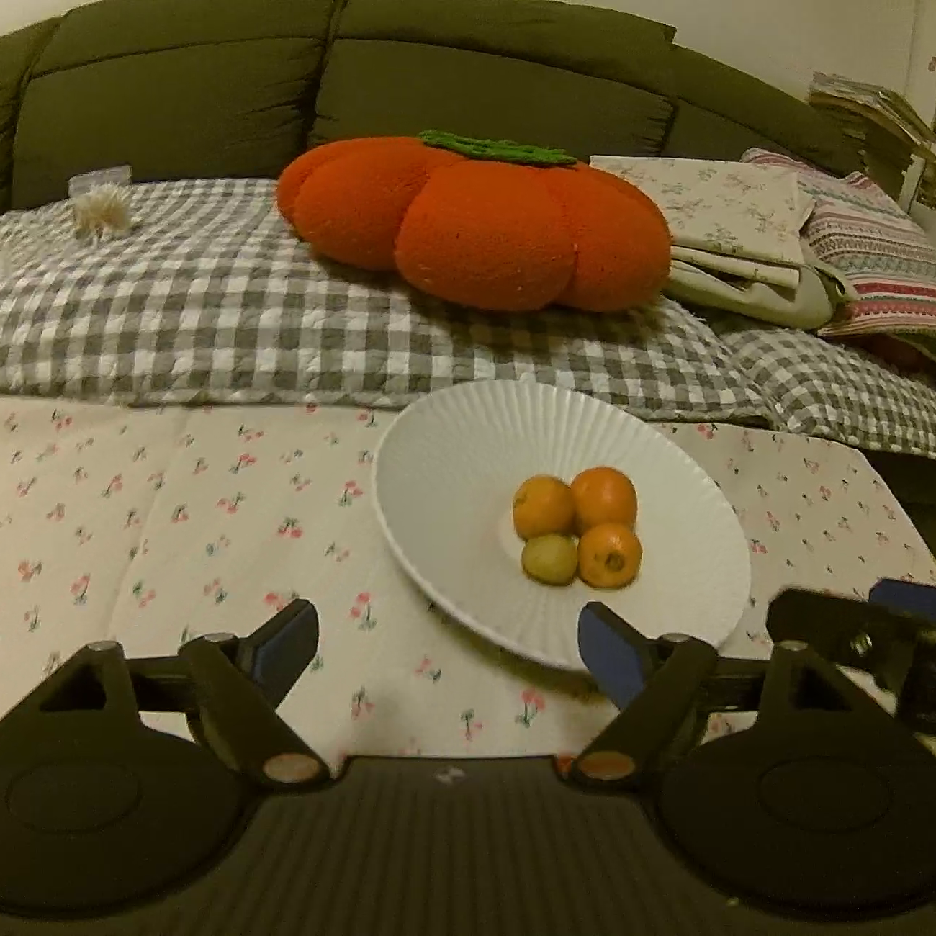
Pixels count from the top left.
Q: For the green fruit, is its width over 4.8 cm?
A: Nope.
